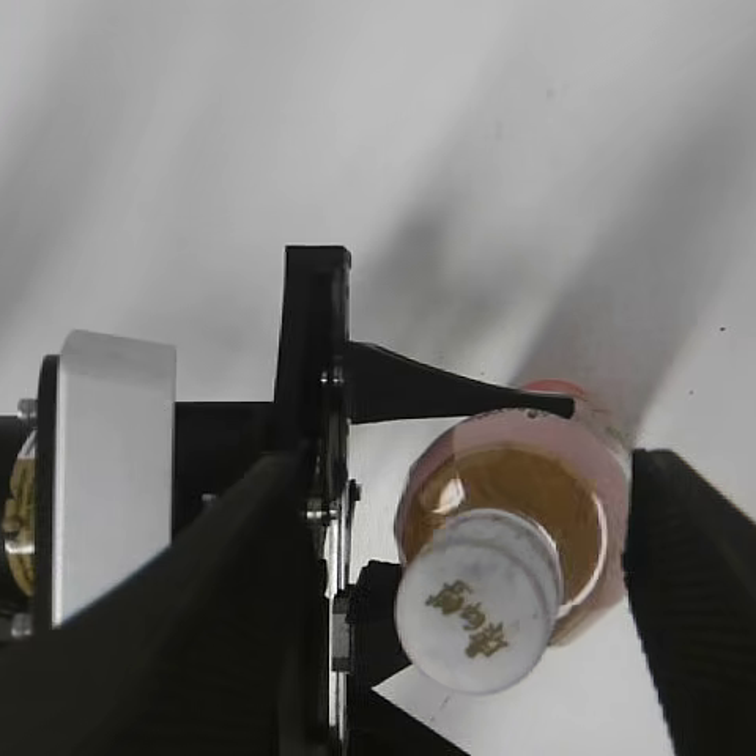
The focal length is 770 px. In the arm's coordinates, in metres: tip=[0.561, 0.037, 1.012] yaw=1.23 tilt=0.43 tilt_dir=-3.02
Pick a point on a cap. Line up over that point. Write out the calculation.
Cap: pixel (481, 615)
Where the gripper would land: (525, 430)
Error right in the picture ≈ -0.002 m
Error up in the picture ≈ -0.027 m
Picture right, in the arm's axes = (cos(yaw), sin(yaw)) = (cos(1.23), sin(1.23)) = (0.334, 0.942)
Picture up, in the arm's axes = (-sin(yaw), cos(yaw)) = (-0.942, 0.334)
Move = error right * picture right + error up * picture up = -0.002 * (0.334, 0.942) + (-0.027) * (-0.942, 0.334) = (0.025, -0.011) m
New position = tip + move = (0.561, 0.037) + (0.025, -0.011) = (0.586, 0.026) m
Distance to move = sqrt(0.025^2 + (-0.011)^2) = 0.027 m
Already lined up (within 0.02 m)? 0.027 >= 0.02, so no
